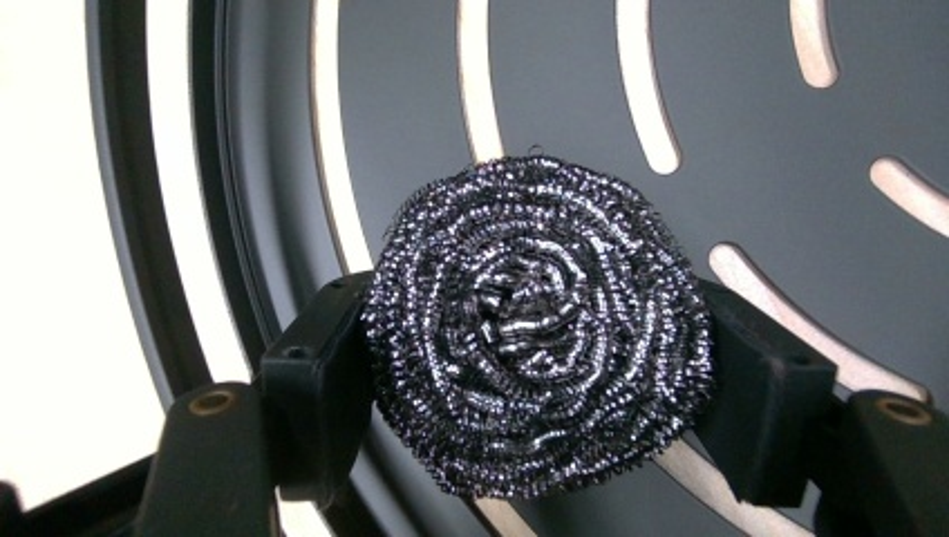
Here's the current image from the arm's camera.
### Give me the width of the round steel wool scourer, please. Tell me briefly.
Looks like 0.048 meters.

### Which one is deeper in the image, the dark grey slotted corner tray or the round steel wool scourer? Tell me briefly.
The dark grey slotted corner tray, it's more distant.

